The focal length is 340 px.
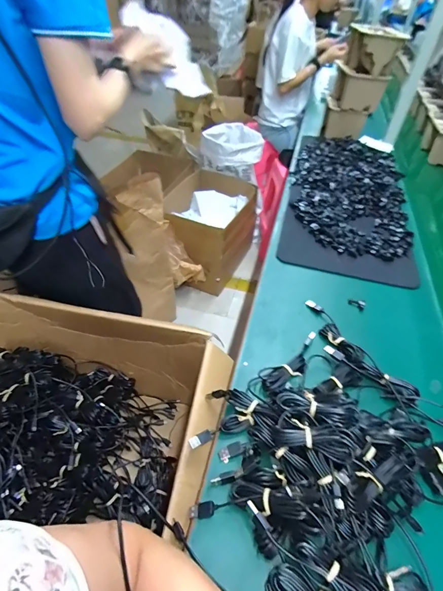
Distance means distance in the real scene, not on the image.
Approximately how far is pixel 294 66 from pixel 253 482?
1.94 m

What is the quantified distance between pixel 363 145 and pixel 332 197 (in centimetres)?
33.9

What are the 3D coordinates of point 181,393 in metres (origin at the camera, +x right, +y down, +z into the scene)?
(-0.089, 0.220, 0.755)

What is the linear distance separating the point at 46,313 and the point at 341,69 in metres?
1.22

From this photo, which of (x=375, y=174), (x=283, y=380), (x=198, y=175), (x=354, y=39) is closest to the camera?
(x=283, y=380)

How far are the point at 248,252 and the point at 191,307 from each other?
0.56 m

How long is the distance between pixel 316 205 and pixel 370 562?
28.30 inches

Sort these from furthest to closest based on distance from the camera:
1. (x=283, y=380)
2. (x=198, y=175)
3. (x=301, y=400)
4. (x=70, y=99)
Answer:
1. (x=198, y=175)
2. (x=70, y=99)
3. (x=283, y=380)
4. (x=301, y=400)

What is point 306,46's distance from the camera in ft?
5.57

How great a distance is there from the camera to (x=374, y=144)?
3.773 feet

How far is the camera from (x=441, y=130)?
1143mm

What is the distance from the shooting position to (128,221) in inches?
45.90

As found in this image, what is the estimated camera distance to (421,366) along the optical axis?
1.821 ft

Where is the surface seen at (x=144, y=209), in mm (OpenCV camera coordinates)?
(-273, -308, 1196)

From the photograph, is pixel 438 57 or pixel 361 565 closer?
pixel 361 565

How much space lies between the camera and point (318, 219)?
815mm

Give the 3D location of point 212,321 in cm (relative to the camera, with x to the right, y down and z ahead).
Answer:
(-4.3, 12.7, 163.9)

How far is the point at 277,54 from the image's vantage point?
65.53 inches

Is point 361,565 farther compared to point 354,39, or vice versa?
point 354,39

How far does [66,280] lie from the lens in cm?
77.4

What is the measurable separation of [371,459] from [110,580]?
29.6cm

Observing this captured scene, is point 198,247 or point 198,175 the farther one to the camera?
point 198,175

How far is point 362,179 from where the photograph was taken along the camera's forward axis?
3.142ft
